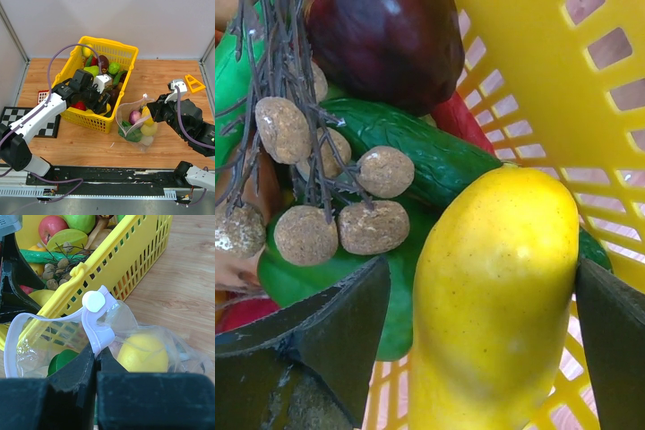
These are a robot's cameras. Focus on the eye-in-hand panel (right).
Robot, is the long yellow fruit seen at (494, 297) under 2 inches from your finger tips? Yes
